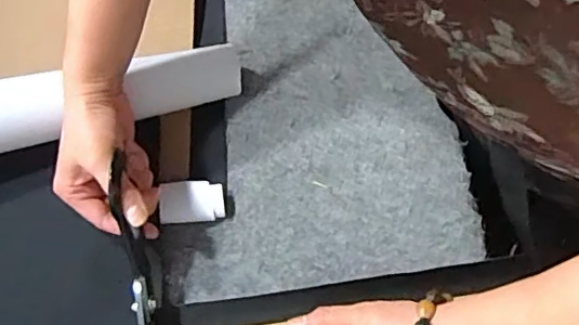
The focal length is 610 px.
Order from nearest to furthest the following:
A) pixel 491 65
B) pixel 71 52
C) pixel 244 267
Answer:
pixel 491 65
pixel 71 52
pixel 244 267

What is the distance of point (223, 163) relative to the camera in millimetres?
593

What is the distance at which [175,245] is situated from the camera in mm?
557

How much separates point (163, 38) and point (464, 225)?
379 mm

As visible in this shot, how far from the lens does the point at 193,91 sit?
24.04 inches

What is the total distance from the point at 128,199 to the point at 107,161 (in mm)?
33

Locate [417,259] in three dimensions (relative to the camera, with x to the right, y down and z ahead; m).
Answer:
(0.111, 0.084, 0.534)

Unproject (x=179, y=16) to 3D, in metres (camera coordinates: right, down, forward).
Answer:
(-0.124, -0.164, 0.686)

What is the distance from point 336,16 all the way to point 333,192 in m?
0.21

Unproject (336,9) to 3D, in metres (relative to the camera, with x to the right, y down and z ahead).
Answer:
(0.052, -0.171, 0.681)

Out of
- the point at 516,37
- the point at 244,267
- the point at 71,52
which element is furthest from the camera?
the point at 244,267

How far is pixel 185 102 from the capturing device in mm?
610

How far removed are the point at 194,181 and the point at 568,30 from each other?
1.326 feet

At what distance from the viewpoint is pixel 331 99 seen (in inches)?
24.39

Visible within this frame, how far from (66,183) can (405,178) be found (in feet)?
0.98

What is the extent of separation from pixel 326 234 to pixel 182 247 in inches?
5.17

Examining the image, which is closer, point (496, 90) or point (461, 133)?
point (496, 90)

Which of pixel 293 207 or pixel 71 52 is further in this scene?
pixel 293 207

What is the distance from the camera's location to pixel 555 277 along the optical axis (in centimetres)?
37.7

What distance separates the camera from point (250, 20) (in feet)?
2.22

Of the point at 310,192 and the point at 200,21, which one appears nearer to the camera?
the point at 310,192

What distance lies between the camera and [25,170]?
563 millimetres

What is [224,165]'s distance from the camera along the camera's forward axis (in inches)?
23.30
